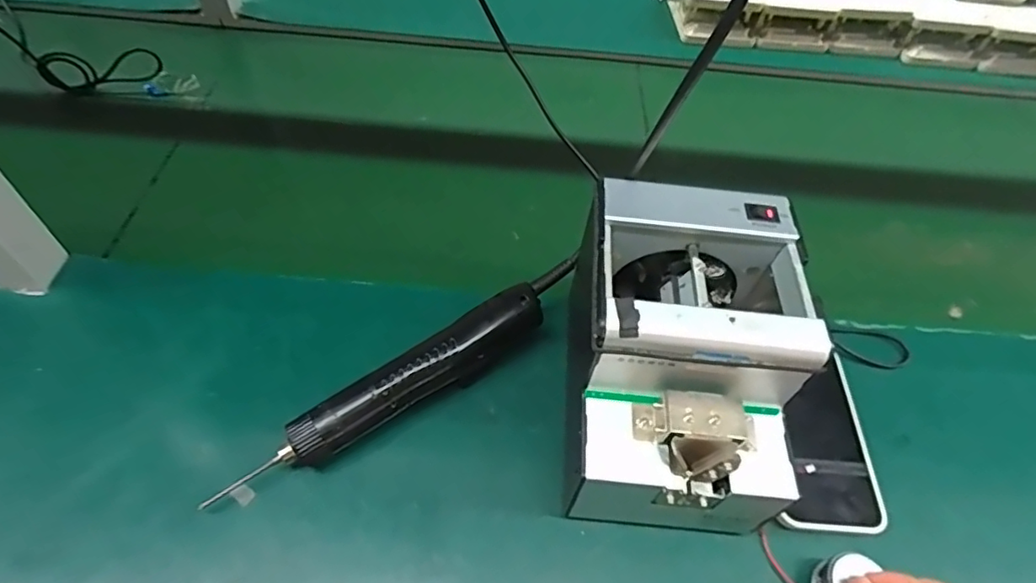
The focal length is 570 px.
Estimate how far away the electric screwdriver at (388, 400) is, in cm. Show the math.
Edges: (198, 509), (538, 297)
Real span across the view ≈ 28.5 cm
Span in the image = √((538 − 198)² + (509 − 297)²) = 401 px
Distance from the camera = focal length × real span / span in the image = 570 × 28.5 / 401 = 40.5 cm
